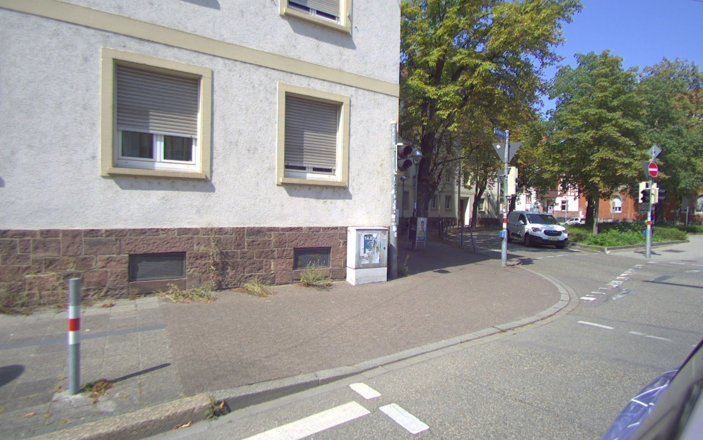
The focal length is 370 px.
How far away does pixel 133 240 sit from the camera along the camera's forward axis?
18.2ft

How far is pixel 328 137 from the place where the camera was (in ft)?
24.3

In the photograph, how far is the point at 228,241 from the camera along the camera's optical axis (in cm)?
628

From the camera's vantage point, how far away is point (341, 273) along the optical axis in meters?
7.45

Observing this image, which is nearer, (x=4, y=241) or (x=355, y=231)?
(x=4, y=241)

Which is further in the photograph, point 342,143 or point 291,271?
point 342,143

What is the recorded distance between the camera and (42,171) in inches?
197

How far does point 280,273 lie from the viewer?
6784 mm

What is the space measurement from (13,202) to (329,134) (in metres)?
5.05

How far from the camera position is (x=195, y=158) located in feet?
20.3

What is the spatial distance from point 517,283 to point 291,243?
525cm

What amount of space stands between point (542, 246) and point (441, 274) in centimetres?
1181

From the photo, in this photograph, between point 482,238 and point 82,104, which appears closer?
point 82,104

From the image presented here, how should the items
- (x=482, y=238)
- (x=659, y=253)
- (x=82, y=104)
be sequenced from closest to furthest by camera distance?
(x=82, y=104), (x=659, y=253), (x=482, y=238)

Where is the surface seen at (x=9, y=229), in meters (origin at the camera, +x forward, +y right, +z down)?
(4.80, -4.52, 0.12)

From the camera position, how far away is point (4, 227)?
15.7 ft

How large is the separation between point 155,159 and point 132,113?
0.73 meters

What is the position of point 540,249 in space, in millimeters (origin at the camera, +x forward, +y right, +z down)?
(16327, 8336, 1245)

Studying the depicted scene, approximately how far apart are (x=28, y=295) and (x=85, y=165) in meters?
1.82

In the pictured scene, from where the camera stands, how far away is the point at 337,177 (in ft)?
24.8

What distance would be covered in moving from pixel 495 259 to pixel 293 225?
8612mm

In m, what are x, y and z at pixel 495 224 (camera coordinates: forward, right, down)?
(40.07, 15.62, 0.49)

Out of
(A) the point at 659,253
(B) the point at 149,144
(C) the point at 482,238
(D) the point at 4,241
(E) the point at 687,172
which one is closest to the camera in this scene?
(D) the point at 4,241
